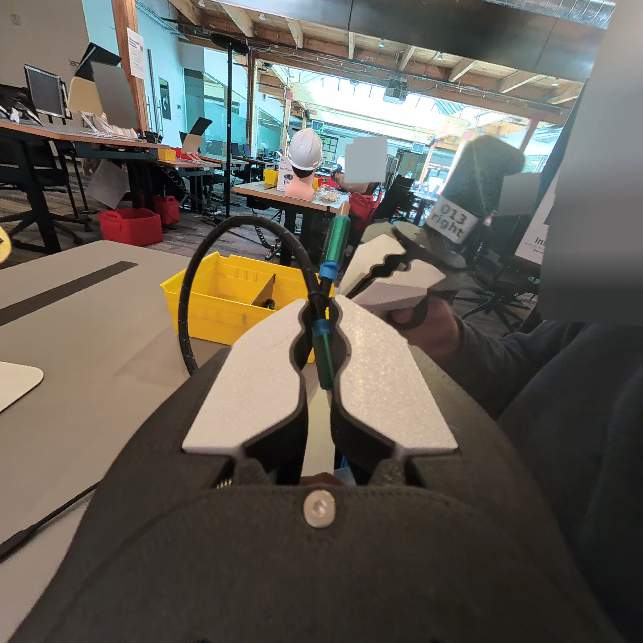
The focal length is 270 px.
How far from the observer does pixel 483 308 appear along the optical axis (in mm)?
2499

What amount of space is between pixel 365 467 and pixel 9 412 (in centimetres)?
47.3

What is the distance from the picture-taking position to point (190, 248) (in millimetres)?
2800

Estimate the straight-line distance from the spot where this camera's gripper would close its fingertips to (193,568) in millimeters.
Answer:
114

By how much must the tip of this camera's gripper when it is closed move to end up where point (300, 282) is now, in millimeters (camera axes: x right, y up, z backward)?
(-50, 81, -487)

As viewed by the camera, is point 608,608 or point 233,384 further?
point 608,608

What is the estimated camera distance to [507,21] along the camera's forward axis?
2.962 meters

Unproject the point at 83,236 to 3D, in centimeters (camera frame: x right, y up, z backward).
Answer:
(-228.9, 81.9, -259.2)

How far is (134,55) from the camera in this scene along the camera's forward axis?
3301 millimetres

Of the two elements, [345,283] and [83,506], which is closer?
[345,283]

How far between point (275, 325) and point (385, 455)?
0.060 m

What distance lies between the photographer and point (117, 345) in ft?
1.503

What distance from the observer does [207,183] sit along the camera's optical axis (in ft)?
13.684

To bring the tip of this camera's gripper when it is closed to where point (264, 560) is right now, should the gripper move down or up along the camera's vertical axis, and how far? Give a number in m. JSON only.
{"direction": "down", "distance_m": 0.048}

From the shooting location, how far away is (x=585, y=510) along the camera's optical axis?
0.617 feet

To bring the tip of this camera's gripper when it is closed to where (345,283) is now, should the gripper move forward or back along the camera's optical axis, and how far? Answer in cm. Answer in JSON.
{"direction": "forward", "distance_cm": 2.1}

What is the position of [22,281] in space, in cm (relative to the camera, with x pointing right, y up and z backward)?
(-62.4, 8.4, -56.3)

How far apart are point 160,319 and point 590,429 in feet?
2.076

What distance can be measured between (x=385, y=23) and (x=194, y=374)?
15.110 ft

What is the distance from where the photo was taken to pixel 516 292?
233.9 centimetres

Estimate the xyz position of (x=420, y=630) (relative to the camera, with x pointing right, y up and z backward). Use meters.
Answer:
(0.014, -0.042, -0.037)

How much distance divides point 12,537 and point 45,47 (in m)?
8.043

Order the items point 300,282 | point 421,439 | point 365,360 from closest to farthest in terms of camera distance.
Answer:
point 421,439 < point 365,360 < point 300,282

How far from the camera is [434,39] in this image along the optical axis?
309.6 centimetres

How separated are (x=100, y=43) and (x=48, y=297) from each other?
731.4 centimetres

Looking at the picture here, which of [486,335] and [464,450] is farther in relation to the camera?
[486,335]

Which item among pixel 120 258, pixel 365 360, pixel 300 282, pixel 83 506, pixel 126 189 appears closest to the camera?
pixel 365 360
